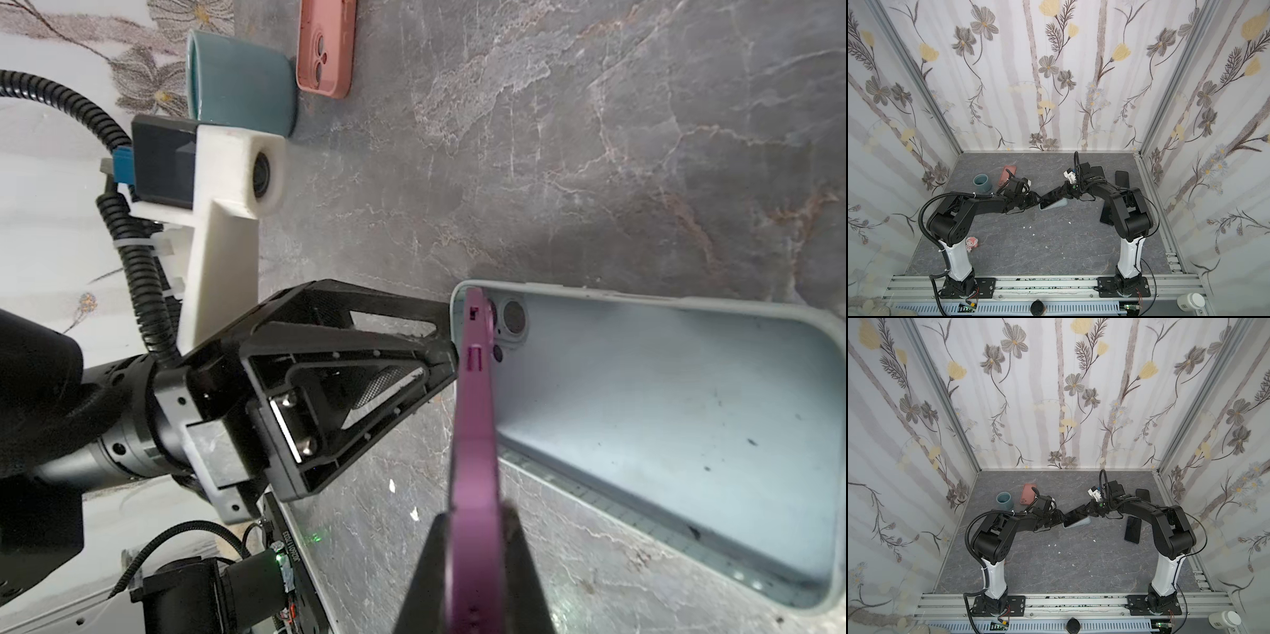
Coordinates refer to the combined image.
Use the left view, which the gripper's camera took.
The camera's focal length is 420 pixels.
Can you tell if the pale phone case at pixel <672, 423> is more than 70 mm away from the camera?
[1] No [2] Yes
2
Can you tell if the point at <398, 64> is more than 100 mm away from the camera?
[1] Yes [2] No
1
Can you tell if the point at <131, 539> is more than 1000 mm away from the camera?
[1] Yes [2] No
2
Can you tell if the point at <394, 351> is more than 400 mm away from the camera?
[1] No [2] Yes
1
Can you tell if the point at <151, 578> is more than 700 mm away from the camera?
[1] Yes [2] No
2
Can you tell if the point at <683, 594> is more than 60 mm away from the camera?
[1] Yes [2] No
1
